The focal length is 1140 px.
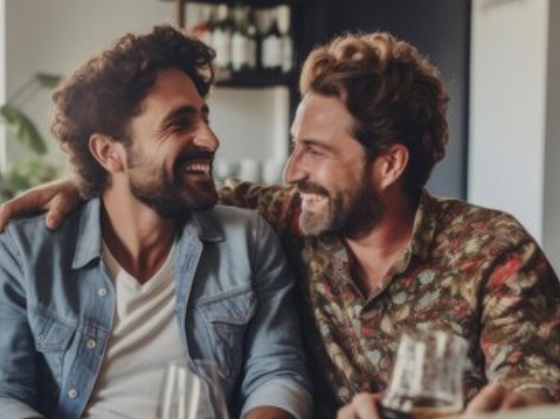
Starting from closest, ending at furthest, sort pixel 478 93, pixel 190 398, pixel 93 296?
pixel 190 398
pixel 93 296
pixel 478 93

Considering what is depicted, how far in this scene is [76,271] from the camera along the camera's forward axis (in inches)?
79.8

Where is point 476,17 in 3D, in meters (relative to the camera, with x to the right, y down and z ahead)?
(0.90, -0.89, 5.23)

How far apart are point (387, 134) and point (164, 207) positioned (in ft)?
1.47

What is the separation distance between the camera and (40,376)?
1985mm

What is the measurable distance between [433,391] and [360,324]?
2.35 feet

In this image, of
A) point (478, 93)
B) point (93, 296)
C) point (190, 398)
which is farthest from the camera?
point (478, 93)

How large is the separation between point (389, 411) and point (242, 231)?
806 mm

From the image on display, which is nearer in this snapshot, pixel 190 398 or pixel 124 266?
pixel 190 398

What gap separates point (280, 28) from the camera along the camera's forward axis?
5.87m

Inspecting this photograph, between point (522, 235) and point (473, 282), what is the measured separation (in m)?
0.13

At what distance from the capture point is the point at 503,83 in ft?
16.8

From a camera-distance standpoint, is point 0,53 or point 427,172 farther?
point 0,53

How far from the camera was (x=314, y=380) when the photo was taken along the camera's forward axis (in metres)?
2.13

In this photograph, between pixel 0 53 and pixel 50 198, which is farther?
pixel 0 53

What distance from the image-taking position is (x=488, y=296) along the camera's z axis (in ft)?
6.46

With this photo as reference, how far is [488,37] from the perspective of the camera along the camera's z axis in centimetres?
518

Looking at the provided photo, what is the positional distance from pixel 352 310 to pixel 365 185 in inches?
10.0

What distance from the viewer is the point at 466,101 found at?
207 inches

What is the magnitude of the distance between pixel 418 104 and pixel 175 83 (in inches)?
18.5

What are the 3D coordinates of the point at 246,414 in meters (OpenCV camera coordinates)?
(-0.06, 0.35, 1.94)

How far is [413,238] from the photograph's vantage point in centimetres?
206

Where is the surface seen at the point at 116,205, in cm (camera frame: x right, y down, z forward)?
(-31, -1, 217)
